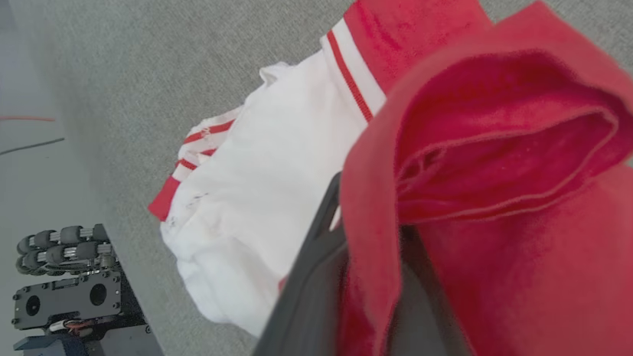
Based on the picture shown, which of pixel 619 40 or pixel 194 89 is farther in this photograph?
pixel 194 89

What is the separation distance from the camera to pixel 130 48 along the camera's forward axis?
232mm

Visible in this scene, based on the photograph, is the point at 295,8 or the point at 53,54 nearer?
the point at 295,8

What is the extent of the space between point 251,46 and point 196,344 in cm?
15.2

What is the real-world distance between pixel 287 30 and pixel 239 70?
0.106 ft

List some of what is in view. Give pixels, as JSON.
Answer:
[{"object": "garment", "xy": [548, 302]}]

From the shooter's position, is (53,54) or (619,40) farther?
(53,54)

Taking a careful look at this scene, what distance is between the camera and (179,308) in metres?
0.199

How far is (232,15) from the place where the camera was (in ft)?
0.666

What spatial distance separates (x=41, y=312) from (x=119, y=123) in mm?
345

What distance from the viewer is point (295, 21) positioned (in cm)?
18.6

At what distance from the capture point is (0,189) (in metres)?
0.828

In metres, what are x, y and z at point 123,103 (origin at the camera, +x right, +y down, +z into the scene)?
(-0.114, -0.044, 0.229)

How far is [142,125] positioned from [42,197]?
2.333 ft

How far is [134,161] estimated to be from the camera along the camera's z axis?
219 millimetres

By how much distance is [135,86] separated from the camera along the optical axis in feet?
0.743

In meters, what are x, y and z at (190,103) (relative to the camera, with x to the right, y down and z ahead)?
(-0.068, -0.040, 0.207)

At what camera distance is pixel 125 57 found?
233mm
